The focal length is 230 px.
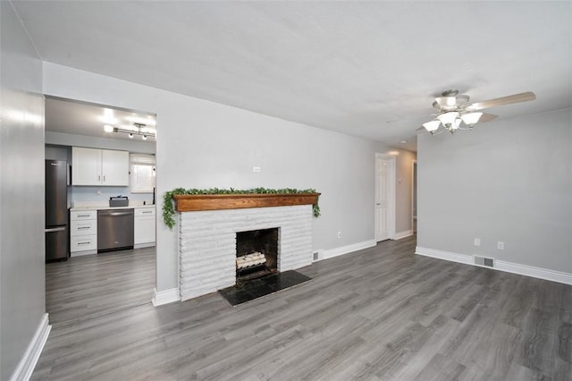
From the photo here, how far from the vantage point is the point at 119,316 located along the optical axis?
8.00ft

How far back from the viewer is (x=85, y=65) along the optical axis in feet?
7.16

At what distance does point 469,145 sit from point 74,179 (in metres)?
7.84

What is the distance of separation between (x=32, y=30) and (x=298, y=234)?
363 cm

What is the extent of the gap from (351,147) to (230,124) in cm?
284

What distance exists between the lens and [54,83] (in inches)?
85.4

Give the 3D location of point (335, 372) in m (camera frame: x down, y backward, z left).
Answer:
(1.35, -1.68, -0.37)

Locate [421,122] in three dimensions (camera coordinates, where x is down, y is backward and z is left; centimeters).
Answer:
(-117, -388, -231)

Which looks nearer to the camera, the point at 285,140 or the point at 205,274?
the point at 205,274

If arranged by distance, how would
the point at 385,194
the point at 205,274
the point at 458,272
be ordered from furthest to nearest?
the point at 385,194
the point at 458,272
the point at 205,274

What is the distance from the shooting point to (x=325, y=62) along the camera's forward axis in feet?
6.80

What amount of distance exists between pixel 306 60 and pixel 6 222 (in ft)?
7.89

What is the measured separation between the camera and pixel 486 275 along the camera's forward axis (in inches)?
143

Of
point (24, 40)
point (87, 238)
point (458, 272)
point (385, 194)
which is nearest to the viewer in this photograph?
point (24, 40)

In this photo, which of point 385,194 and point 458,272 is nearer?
point 458,272

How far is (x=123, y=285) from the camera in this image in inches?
126

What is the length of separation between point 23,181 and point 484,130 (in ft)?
19.6

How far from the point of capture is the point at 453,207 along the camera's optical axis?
437cm

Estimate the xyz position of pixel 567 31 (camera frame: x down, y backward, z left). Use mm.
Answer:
(-1153, -1649, -2050)

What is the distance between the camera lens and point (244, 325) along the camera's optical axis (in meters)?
2.26

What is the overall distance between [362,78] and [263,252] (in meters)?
2.99

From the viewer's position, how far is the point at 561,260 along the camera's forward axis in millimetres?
3369

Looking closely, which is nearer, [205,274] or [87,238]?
[205,274]
